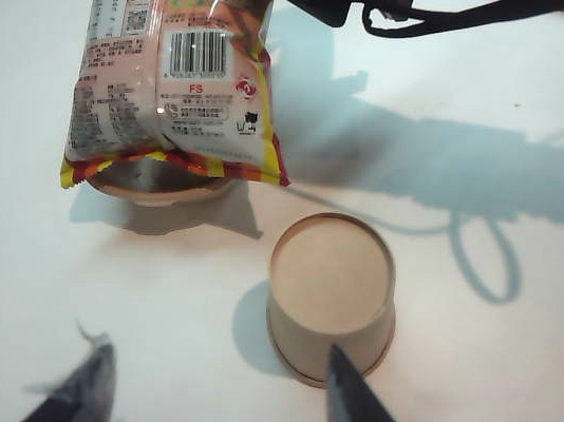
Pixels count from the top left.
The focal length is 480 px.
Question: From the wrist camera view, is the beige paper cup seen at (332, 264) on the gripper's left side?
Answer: No

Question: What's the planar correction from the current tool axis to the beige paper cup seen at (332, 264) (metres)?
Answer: right 0.037; down 0.055

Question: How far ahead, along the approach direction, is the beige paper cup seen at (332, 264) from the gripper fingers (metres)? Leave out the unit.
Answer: 0.095

